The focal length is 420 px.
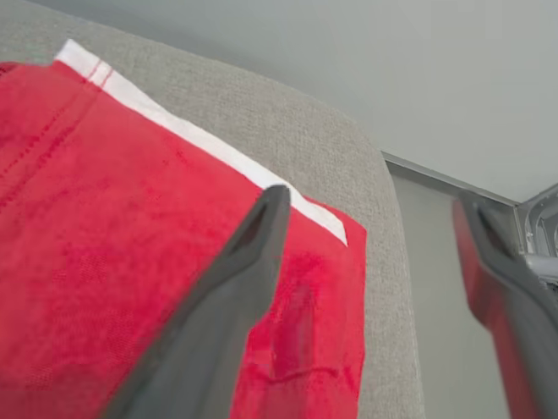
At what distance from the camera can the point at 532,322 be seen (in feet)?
0.211

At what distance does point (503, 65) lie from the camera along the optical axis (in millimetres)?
516

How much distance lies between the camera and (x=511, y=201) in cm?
75.6

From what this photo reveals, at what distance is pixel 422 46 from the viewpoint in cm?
52.3

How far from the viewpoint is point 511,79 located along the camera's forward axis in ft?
1.764

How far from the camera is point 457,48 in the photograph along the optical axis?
1.679 ft

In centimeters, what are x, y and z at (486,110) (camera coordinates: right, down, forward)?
(32.5, -15.7, 60.1)

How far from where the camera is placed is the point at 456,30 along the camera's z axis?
0.490 metres

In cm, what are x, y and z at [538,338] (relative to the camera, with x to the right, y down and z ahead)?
(4.2, 2.1, 6.2)

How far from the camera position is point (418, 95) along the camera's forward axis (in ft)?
1.955

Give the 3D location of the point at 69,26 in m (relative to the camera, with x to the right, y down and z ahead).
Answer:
(-0.119, -0.106, 0.262)

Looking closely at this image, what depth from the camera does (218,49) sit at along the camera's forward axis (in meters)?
0.589

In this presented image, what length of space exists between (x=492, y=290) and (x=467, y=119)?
2.072 feet

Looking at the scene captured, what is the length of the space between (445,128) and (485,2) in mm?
235
